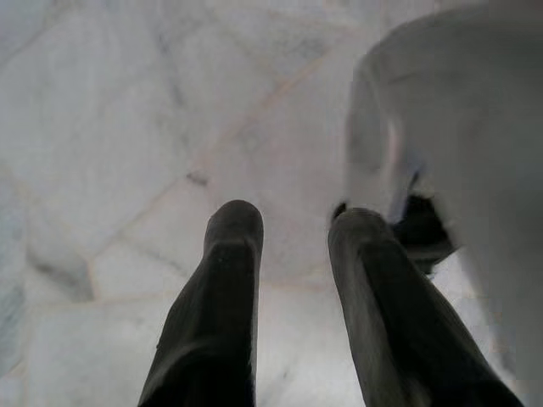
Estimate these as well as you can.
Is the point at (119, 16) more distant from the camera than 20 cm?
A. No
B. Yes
B
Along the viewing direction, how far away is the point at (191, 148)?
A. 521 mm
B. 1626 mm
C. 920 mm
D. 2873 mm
A
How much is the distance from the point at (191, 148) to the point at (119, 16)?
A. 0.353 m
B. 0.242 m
B
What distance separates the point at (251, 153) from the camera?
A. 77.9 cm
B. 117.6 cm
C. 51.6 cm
C
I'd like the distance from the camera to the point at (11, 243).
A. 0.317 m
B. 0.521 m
B
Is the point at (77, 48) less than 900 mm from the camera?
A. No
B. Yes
B
